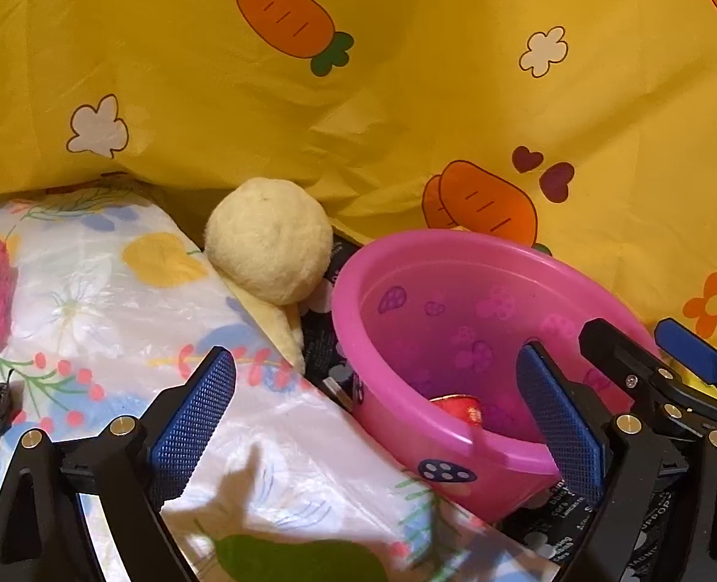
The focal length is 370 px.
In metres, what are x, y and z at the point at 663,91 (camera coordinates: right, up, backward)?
(0.315, 0.196, -0.238)

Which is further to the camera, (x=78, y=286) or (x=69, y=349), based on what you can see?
(x=78, y=286)

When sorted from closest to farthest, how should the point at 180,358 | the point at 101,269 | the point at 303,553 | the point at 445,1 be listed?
the point at 303,553, the point at 180,358, the point at 101,269, the point at 445,1

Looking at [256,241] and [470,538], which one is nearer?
[470,538]

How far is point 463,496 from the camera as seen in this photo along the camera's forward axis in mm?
190

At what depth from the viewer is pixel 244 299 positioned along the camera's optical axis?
374mm

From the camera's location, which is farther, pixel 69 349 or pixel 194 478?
pixel 69 349

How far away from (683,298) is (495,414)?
25.8 cm

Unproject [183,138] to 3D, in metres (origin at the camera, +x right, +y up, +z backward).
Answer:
(-0.187, 0.155, -0.335)

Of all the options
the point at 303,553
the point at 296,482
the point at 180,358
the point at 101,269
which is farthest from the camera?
the point at 101,269

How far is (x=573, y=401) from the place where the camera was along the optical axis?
0.078 metres

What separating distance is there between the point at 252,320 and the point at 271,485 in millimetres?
136

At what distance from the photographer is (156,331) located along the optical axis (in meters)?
0.234

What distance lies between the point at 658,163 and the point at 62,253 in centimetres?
58.5

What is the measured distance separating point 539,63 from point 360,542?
1.490 ft

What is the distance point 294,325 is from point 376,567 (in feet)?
0.996

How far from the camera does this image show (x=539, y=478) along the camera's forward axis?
0.167 metres

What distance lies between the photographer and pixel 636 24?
0.732 feet

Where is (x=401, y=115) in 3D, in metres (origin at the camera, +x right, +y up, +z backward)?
(0.058, 0.241, -0.467)

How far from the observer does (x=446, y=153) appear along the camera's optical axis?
16.89 inches

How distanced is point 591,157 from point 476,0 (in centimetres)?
24.3

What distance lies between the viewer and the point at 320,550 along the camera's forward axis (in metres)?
0.154

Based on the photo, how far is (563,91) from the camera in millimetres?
306
